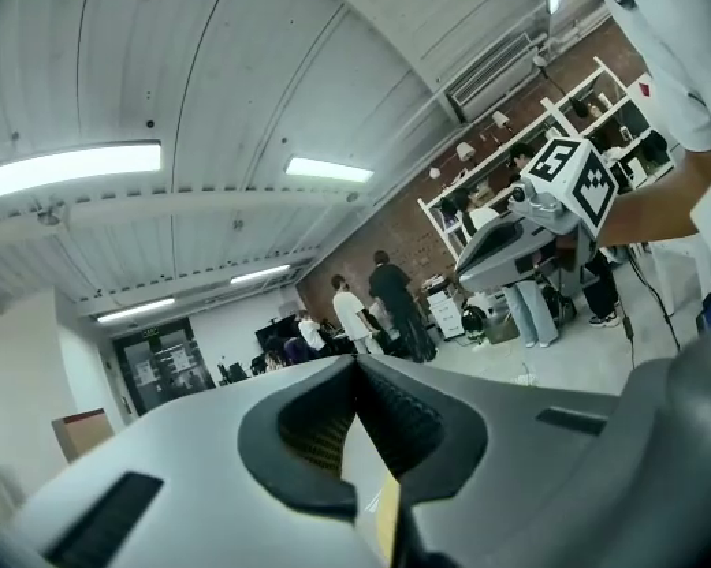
How far is the spot at (294, 243) to the spot at (414, 205)? I need it in meters.
Answer: roughly 2.5 m
Has the spot at (319, 74) got more than 0.8 m of space between it and the camera? (yes/no)
Answer: Yes
How far away does the spot at (255, 82) sit from the point where this was shot? I need it in meters.
Answer: Depth: 1.0 m.
Nearer to camera: the spot at (294, 243), or the spot at (208, 213)?
Answer: The spot at (208, 213) is in front.
what depth is the spot at (215, 378) at
I need it in meters.
Answer: The depth is 4.0 m.
Compare the depth of the spot at (414, 205) and the spot at (242, 352); which is closer to the camera?
Answer: The spot at (414, 205) is closest.
